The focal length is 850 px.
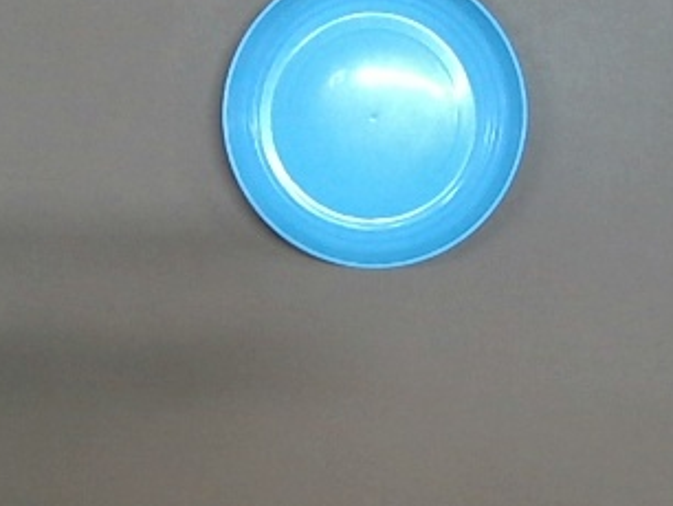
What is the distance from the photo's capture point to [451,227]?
566 mm

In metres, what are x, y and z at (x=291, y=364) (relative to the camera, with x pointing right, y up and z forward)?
(-0.031, -0.077, 0.594)

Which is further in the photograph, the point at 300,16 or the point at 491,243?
the point at 491,243

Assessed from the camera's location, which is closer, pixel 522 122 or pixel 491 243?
pixel 522 122

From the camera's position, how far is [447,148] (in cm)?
57.0

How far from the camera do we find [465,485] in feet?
1.997

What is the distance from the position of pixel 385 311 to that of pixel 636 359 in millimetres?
182

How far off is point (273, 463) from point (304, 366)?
0.074 meters

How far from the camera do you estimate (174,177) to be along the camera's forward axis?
1.889 feet

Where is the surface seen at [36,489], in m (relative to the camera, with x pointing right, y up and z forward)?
(-0.212, -0.167, 0.603)

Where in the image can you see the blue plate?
[374, 113]

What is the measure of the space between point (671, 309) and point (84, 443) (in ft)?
1.387

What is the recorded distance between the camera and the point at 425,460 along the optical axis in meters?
0.606

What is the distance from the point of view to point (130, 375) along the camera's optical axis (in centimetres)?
59.3

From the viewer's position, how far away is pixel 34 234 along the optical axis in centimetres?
57.9

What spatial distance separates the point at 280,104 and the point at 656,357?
1.040 ft

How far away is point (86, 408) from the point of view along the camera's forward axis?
1.955 ft
